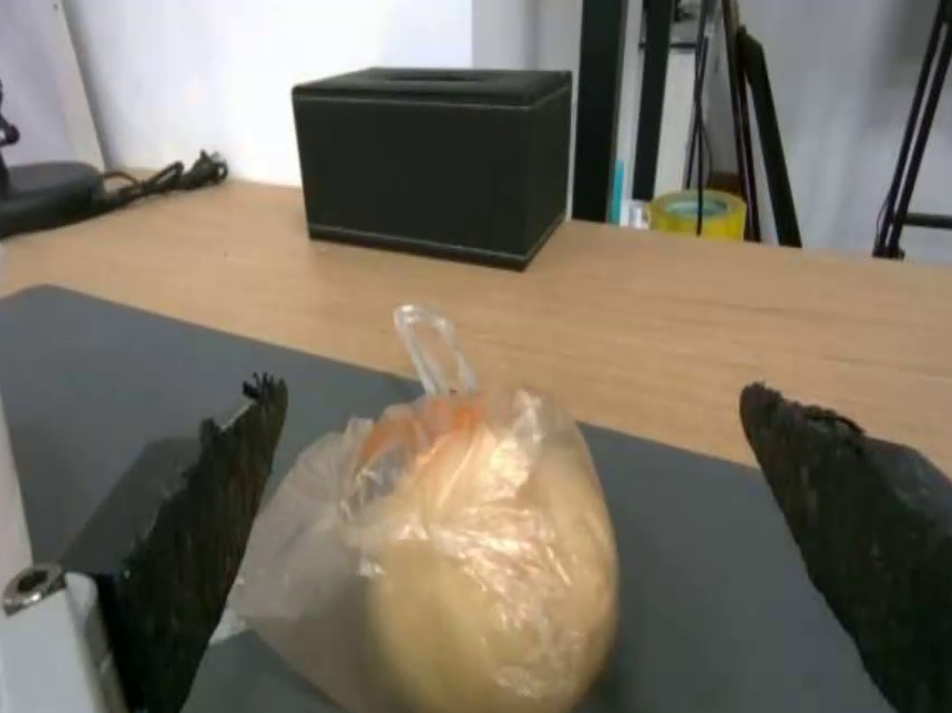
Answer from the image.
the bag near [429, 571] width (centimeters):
10.5
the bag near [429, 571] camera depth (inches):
5.6
